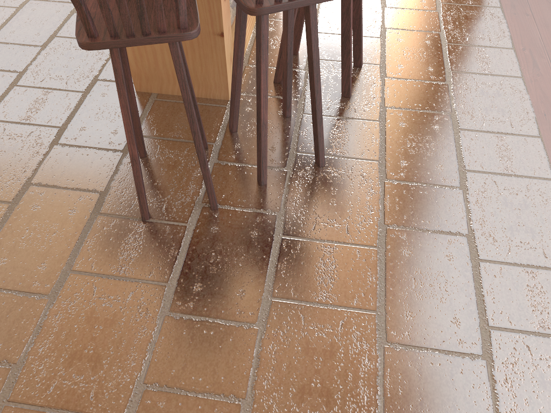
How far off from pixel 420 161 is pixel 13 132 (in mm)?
2066

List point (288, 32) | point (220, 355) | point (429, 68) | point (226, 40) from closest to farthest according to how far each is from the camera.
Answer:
point (220, 355) < point (288, 32) < point (226, 40) < point (429, 68)

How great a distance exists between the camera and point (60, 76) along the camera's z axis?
9.06ft

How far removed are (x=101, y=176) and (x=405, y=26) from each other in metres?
2.16

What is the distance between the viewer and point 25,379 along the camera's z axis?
1.64 metres

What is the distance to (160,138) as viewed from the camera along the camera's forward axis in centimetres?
243

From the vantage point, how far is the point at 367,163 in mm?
2321

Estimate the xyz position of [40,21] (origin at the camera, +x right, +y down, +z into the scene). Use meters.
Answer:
(-1.55, -1.22, 3.14)

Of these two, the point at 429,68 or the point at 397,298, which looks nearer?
the point at 397,298

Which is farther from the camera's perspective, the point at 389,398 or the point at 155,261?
the point at 155,261

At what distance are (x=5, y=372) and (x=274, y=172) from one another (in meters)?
1.34

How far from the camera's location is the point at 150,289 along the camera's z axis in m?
1.87

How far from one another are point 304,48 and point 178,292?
1.80 m

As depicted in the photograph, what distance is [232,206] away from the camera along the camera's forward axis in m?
2.14

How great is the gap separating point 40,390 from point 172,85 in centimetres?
164

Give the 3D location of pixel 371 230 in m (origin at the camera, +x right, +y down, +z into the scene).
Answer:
(0.41, 0.10, 2.06)

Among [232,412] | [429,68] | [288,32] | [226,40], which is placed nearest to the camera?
[232,412]

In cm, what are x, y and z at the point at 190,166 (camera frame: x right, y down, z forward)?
(-41, -19, 230)

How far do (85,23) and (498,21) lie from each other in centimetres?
278

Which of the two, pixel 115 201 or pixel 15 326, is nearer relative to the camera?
pixel 15 326

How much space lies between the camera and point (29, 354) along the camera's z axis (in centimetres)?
170

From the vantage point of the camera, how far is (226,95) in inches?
103

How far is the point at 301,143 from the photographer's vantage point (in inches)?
94.9
